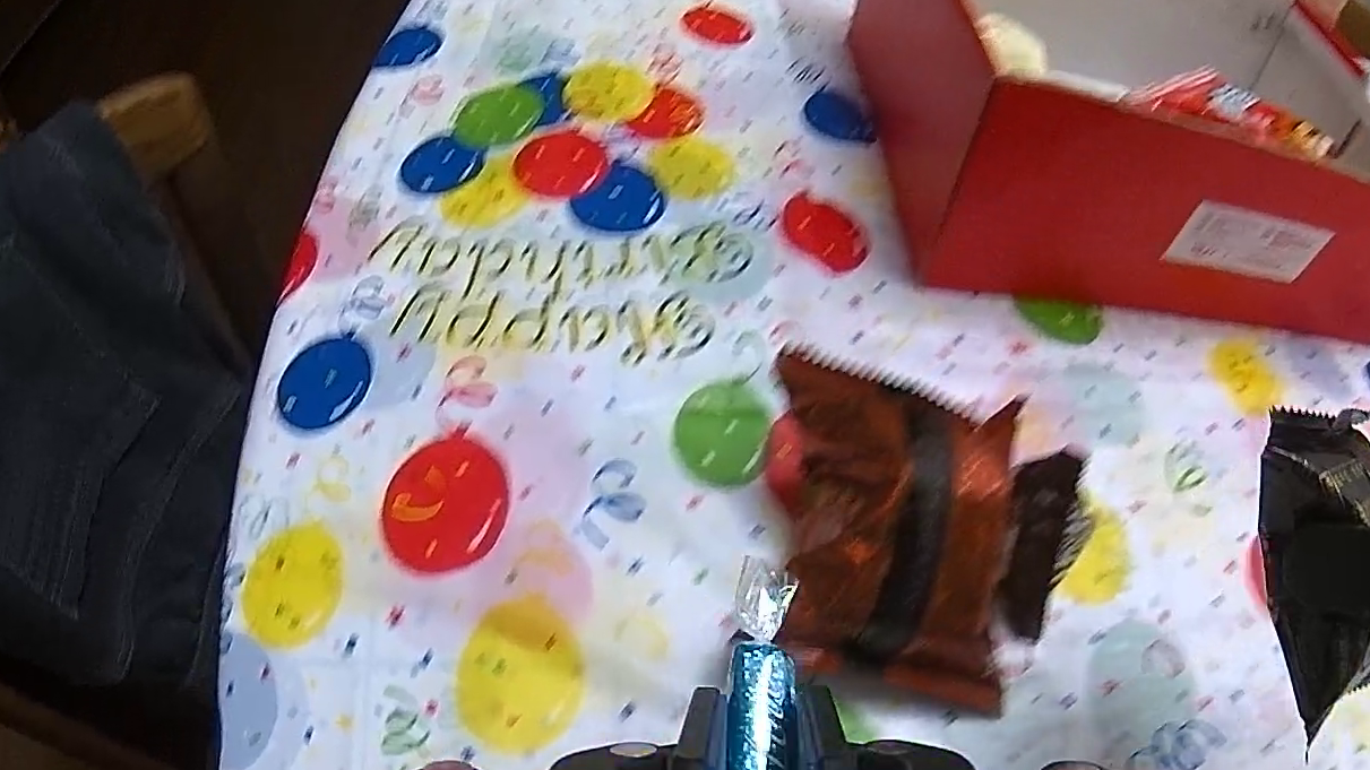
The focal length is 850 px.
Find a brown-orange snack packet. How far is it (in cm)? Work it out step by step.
Location: (903, 526)
Edges: (879, 673), (899, 387)
Span in the image = sqrt((899 - 879)^2 + (673 - 387)^2) = 287 px
Real span: about 8.2 cm
Depth = focal length * real span / span in the image = 850 * 8.2 / 287 = 24.3 cm
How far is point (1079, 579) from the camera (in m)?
0.277
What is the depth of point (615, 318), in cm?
30.8
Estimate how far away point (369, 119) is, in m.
0.358
